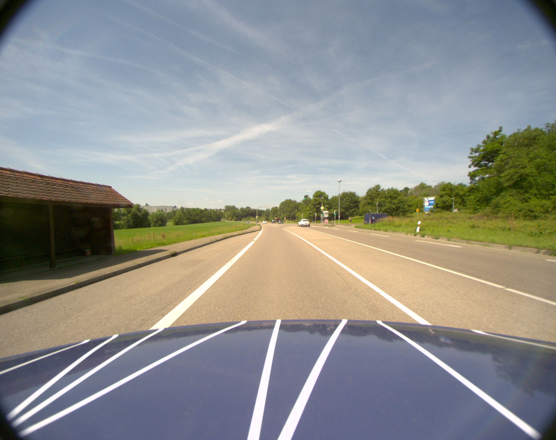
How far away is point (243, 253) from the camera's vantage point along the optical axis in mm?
10007

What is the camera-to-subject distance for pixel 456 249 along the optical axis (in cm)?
935

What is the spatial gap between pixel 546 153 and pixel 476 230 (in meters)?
13.8

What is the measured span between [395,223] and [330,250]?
18.4 m

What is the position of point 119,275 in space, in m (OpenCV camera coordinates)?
(-4.97, 1.65, 6.09)

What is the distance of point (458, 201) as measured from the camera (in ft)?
165

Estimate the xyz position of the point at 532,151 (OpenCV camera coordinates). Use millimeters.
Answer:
(25804, -7209, 19861)

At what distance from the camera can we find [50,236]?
791cm

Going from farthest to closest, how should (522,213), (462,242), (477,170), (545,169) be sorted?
(477,170)
(545,169)
(522,213)
(462,242)

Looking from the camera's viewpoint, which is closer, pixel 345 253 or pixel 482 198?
pixel 345 253

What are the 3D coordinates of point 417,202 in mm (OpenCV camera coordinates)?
(51063, -7223, 72100)

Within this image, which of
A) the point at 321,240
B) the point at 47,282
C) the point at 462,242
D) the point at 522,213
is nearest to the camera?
the point at 47,282

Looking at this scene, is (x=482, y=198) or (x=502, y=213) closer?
(x=502, y=213)

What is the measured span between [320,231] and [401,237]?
32.5 ft

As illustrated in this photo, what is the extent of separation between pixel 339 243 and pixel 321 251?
3.47 metres

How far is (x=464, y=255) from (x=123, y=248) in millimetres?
15881

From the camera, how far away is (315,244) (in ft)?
41.7

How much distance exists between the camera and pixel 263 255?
30.6 ft

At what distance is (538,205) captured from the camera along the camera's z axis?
48.6ft

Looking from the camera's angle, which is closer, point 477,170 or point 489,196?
point 489,196

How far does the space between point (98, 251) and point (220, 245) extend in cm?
639

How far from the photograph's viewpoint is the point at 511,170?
63.9 ft

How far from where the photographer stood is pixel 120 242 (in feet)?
39.2
